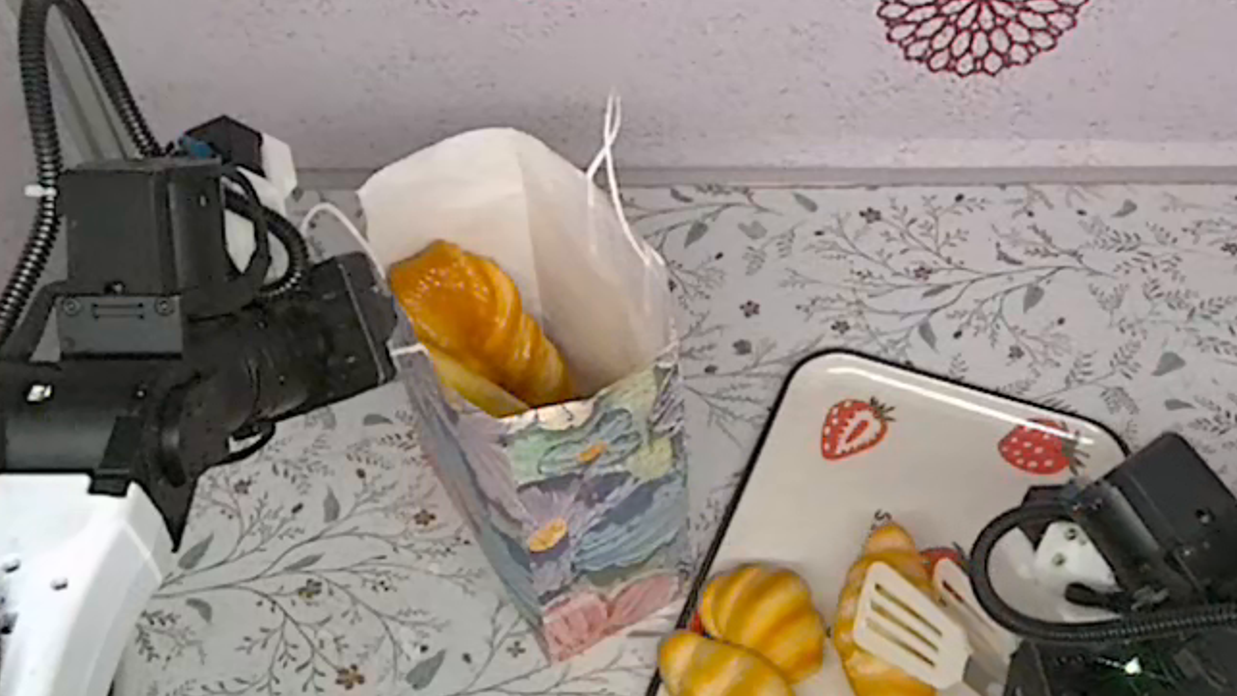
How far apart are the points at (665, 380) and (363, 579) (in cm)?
32.7
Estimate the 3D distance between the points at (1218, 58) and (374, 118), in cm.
71.5
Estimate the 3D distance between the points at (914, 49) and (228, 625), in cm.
69.4
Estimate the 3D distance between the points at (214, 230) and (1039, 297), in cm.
72.6
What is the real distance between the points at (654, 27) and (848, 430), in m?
0.367
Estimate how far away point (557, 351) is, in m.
1.010
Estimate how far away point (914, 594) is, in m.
0.854
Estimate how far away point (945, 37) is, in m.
1.187
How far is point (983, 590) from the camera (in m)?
0.685
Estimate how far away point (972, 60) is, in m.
1.206
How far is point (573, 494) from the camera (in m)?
0.836
